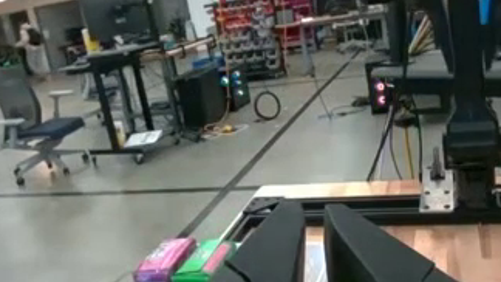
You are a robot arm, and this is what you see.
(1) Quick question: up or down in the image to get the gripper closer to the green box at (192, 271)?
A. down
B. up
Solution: A
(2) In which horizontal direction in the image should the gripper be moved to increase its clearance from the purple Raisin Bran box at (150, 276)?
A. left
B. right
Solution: B
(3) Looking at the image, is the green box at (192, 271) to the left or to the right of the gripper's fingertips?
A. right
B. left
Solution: B
